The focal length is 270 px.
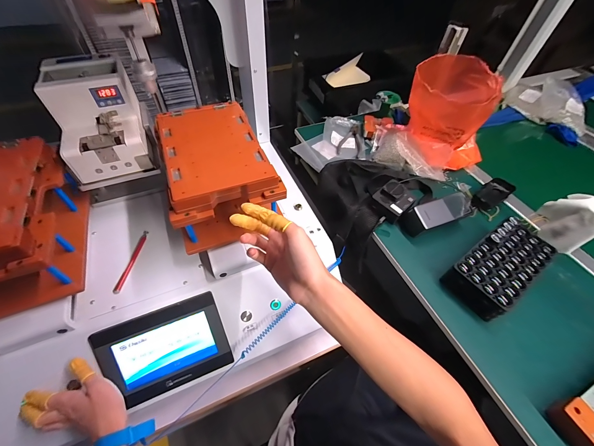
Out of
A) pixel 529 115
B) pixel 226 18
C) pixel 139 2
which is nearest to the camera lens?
pixel 139 2

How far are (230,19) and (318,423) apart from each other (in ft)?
2.688

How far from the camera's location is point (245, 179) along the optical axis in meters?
0.431

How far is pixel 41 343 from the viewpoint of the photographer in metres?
0.419

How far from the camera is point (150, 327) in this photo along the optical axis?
1.538ft

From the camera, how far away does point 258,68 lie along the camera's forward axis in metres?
0.602

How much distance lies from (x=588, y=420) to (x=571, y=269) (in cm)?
28.1

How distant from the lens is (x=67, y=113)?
0.465 metres

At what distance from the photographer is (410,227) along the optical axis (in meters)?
0.555

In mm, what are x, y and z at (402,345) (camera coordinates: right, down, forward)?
(128, 148, 326)

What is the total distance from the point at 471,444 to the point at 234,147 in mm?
520

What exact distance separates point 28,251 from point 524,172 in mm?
1358

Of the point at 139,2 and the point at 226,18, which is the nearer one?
the point at 139,2

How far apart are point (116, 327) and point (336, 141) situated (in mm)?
635

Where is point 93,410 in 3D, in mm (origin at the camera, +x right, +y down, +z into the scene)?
(-289, 267, 381)

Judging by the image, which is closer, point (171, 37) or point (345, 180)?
point (345, 180)

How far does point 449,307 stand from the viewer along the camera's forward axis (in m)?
0.467

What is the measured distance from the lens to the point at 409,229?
55.7 cm

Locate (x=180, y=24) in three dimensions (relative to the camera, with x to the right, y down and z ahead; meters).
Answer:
(-0.462, -0.784, 1.059)

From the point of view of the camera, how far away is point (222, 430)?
2.887 ft

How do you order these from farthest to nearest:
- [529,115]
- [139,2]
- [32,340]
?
[529,115], [32,340], [139,2]

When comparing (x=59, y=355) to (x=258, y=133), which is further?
(x=258, y=133)

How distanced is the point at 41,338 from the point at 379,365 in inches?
19.91
